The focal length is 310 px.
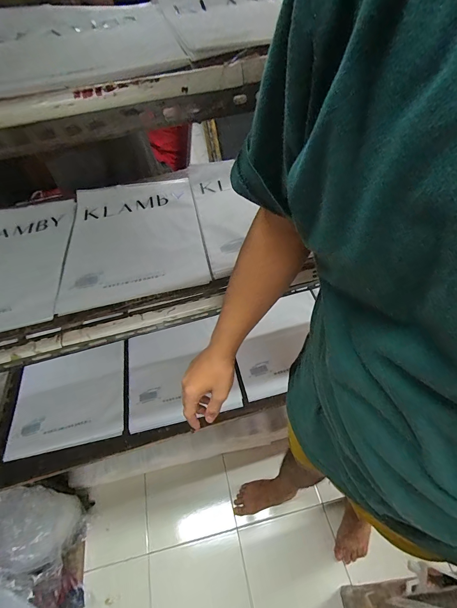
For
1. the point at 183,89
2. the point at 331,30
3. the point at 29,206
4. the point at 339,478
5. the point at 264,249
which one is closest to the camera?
the point at 331,30

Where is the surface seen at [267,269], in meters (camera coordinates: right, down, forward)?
(0.048, -0.042, 0.380)

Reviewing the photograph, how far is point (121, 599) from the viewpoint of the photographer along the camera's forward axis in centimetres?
90.4

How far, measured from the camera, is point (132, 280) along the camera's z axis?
61.4 centimetres

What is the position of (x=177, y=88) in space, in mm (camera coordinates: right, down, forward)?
(-49, -208, 299)

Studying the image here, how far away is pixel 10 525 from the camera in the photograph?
82.9 centimetres

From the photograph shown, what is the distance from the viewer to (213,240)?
0.67m

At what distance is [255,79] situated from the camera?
312 millimetres

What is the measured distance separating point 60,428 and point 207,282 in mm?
567

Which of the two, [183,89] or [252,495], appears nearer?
[183,89]

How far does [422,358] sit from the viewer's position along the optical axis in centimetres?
18.8

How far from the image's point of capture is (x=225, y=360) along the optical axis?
1.446ft

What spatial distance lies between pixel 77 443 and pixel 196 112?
0.78 metres

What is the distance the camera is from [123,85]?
0.29 m

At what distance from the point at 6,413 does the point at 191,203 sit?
2.483ft

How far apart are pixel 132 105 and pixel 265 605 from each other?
1.21 meters

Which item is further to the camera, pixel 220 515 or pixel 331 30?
pixel 220 515

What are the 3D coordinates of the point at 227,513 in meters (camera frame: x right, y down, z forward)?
(-0.002, 0.685, 1.015)

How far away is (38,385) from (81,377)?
0.12 m

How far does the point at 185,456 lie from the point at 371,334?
102.6cm

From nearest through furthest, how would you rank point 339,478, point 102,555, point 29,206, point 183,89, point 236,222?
point 183,89 < point 339,478 < point 236,222 < point 29,206 < point 102,555

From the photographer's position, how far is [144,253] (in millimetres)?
657

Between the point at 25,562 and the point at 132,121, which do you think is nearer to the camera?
the point at 132,121
